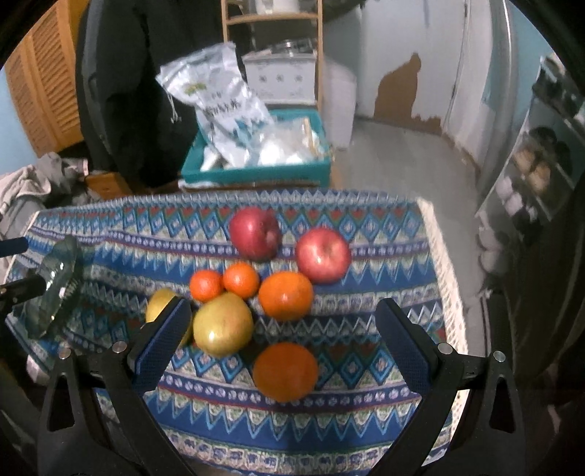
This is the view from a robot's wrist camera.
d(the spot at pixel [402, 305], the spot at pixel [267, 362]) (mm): 183
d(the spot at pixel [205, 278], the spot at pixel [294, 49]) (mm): 742
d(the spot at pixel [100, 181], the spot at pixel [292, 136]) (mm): 944
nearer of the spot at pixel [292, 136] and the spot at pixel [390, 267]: spot at pixel [390, 267]
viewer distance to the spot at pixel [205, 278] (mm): 267
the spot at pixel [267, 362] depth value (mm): 198
